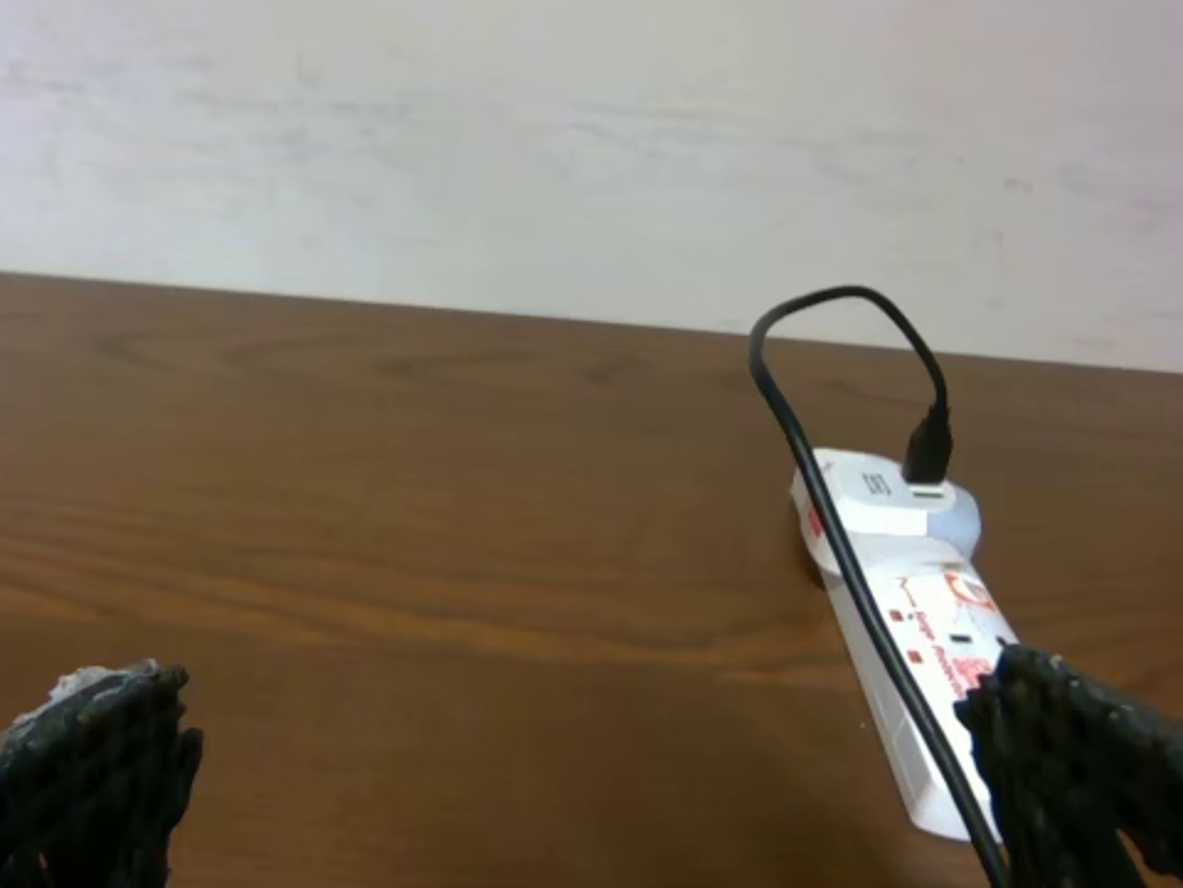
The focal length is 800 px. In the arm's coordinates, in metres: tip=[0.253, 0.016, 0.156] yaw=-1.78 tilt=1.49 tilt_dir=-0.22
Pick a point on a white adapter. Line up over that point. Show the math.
White adapter: pixel (910, 521)
Going straight down, the gripper lands: below the image
Gap right in the image: about 0.164 m
Gap up in the image: about 0.231 m
Image right, in the arm's axes = (cos(yaw), sin(yaw)) = (cos(-1.78), sin(-1.78)) = (-0.208, -0.978)
Image up, in the arm's axes = (-sin(yaw), cos(yaw)) = (0.978, -0.208)
Move = gap right * image right + gap up * image up = 0.164 * (-0.208, -0.978) + 0.231 * (0.978, -0.208) = (0.192, -0.208) m
Goal = tip + move = (0.253, 0.016) + (0.192, -0.208) = (0.445, -0.192) m
Distance to move = sqrt(0.192^2 + (-0.208)^2) = 0.283 m
Lined up before moving (within 0.02 m)? 0.283 >= 0.02, so no
